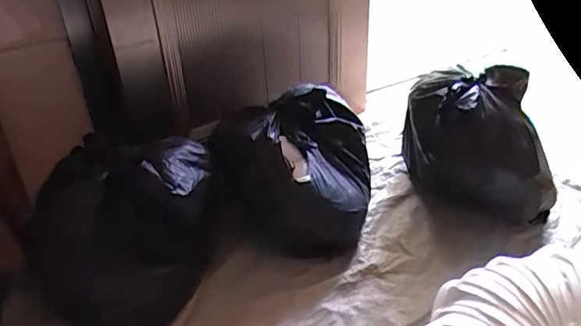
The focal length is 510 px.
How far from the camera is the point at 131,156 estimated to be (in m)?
0.908

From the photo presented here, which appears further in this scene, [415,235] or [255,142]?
[415,235]

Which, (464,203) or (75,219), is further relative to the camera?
(464,203)

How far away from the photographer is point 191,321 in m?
0.997

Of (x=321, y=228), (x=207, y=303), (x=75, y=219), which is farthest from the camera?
(x=321, y=228)

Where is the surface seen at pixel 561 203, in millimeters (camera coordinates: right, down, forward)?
(686, 102, 1298)

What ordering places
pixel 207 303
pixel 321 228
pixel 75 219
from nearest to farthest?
pixel 75 219
pixel 207 303
pixel 321 228

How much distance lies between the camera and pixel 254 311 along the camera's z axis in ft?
3.425

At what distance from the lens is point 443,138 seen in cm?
116.1

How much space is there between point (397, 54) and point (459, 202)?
0.748m

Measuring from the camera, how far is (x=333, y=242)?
1.143m

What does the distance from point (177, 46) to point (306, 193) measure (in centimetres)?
46.9

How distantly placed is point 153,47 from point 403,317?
801 mm

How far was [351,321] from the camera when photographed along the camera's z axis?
1013 mm

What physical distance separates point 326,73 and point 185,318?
89.2 cm

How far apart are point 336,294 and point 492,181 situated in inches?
16.87

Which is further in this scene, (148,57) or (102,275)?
(148,57)

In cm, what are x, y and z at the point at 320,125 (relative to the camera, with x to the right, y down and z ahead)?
(6.9, -8.7, 117.5)

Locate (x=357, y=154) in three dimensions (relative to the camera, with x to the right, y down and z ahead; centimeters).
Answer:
(16.0, -2.2, 123.0)

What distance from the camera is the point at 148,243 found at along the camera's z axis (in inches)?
38.62

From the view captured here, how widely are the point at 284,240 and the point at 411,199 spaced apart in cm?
40.7

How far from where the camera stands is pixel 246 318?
1.031m

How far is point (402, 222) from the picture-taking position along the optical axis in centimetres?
126.0
